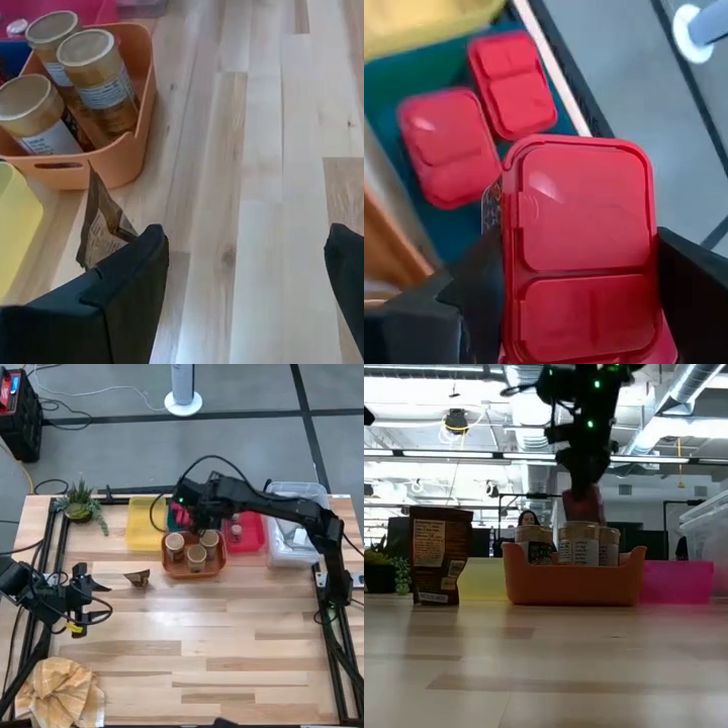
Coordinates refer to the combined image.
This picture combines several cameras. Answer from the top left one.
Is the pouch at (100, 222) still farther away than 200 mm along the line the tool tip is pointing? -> no
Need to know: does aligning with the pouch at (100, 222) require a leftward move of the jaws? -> yes
